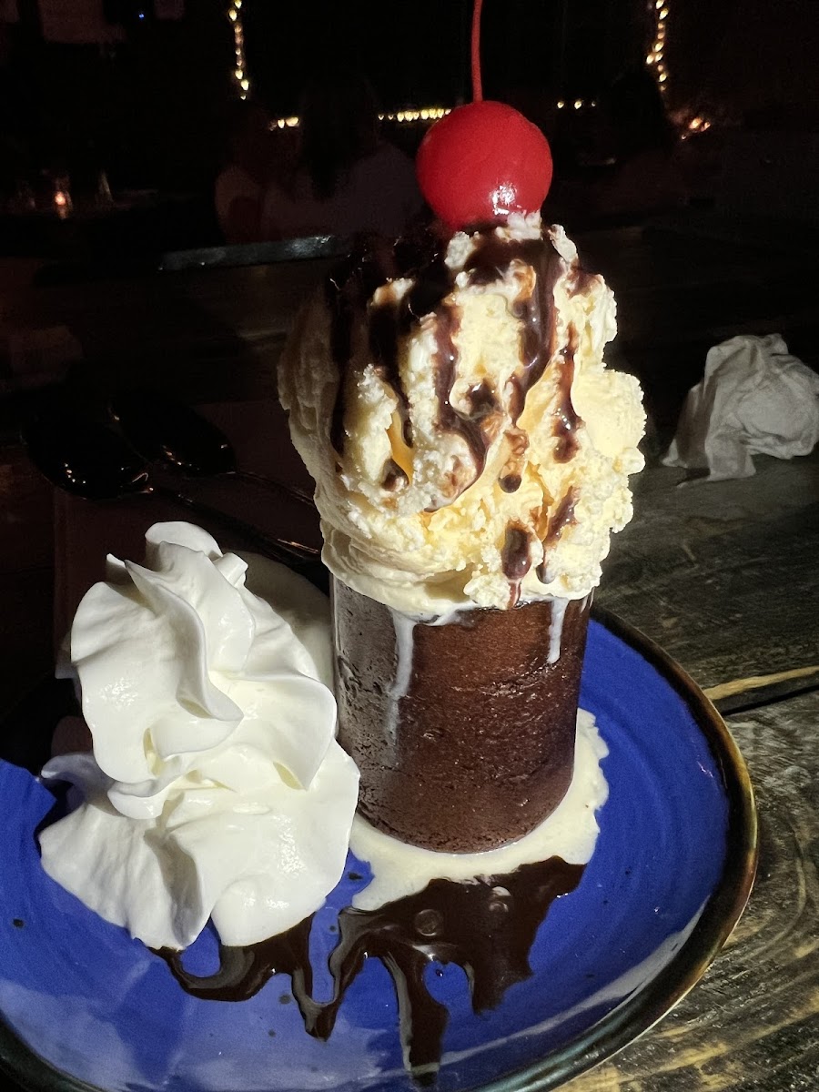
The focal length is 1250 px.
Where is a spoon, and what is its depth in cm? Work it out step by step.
Pixel: (131, 476)
Edges: (22, 430), (326, 577)
Span in pixels = √((326 − 22)² + (577 − 430)²) = 338 px
Real span ≈ 9.9 cm
Distance from the camera = focal length × real span ÷ span in pixels = 1250 × 9.9 ÷ 338 = 36.6 cm
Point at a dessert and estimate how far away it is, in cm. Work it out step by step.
Pixel: (463, 514)
Edges: (459, 851), (471, 230)
Span in pixels = √((471 − 459)² + (851 − 230)²) = 621 px
Real span ≈ 11.3 cm
Distance from the camera = focal length × real span ÷ span in pixels = 1250 × 11.3 ÷ 621 = 22.7 cm
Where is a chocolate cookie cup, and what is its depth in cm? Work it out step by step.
Pixel: (459, 716)
Edges: (332, 599), (559, 802)
Span in pixels = √((559 − 332)² + (802 − 599)²) = 305 px
Real span ≈ 6.3 cm
Distance from the camera = focal length × real span ÷ span in pixels = 1250 × 6.3 ÷ 305 = 25.8 cm
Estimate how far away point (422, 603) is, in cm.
23.7
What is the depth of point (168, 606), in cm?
24.1
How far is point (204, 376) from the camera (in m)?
0.537
